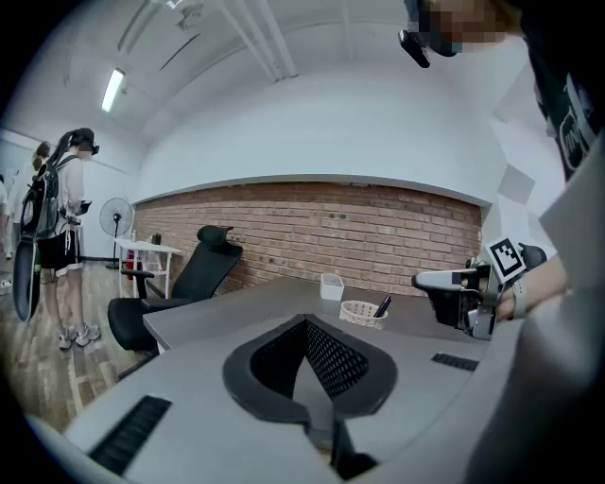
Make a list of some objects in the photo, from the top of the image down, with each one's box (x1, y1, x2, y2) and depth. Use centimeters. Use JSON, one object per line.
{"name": "white plastic container", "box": [320, 274, 344, 301], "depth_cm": 58.3}
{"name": "white woven basket", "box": [339, 301, 389, 329], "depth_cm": 28.1}

